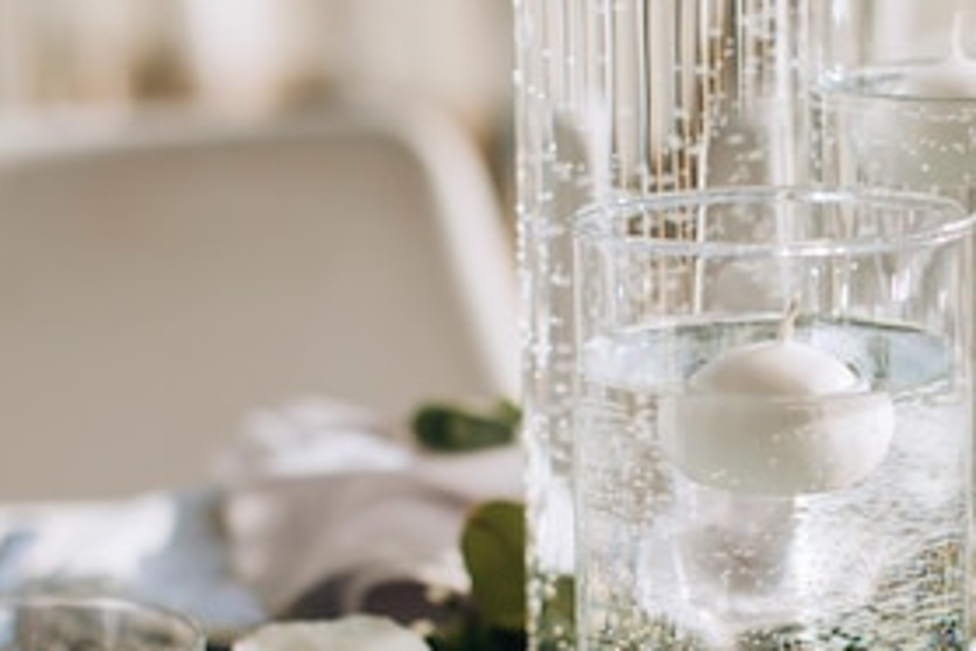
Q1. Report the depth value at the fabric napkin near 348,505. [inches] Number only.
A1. 50.5

